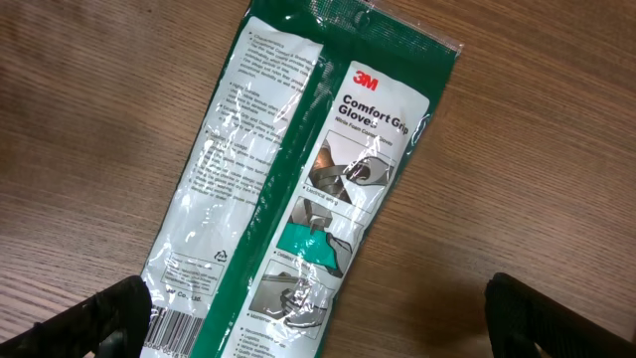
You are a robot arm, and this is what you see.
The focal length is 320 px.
In the gripper's forward direction, the gap from the tips to the barcode @ 175,327 measures 77 mm.
Lining the jaws up with the packet @ 334,76 requires a translation of 10 mm to the right and 41 mm up.
Seen from the wrist camera, the barcode @ 175,327 sits off the gripper axis vertically, at 110 mm down.
Measured from the camera, the packet @ 334,76 is 207 mm away.
Aligning the TCP with the barcode @ 175,327 requires a shift to the left.
